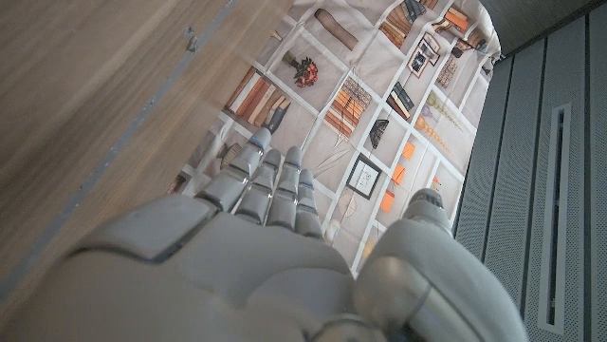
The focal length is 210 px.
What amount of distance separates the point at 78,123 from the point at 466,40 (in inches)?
49.95

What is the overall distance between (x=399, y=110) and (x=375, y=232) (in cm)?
40.2

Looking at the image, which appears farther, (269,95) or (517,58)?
(517,58)

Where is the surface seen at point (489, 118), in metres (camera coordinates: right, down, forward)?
(1.423, -0.432, 1.644)

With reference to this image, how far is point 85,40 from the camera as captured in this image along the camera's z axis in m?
0.14

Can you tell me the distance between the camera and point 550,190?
1141 mm

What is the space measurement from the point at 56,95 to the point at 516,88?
234.9 centimetres

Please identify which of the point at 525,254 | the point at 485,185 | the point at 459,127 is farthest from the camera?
the point at 485,185

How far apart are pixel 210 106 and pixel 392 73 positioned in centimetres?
62.9

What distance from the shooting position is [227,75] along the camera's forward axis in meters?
0.44

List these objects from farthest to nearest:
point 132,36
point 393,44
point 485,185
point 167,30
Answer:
point 485,185
point 393,44
point 167,30
point 132,36

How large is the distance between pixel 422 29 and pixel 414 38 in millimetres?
65

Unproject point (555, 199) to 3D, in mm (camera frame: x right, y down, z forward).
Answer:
(1284, 99, 1093)

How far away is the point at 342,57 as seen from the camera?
687 millimetres

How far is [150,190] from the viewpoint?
368 mm

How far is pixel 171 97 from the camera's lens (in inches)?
10.94

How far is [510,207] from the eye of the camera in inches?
49.26

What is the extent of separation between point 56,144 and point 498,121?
7.205 feet

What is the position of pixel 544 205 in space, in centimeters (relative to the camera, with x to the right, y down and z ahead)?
(126.6, 13.5, 112.5)

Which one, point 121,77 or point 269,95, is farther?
point 269,95

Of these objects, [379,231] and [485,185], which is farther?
[485,185]

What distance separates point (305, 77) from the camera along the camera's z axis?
0.63 m

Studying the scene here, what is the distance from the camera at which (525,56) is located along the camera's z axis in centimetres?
165.4
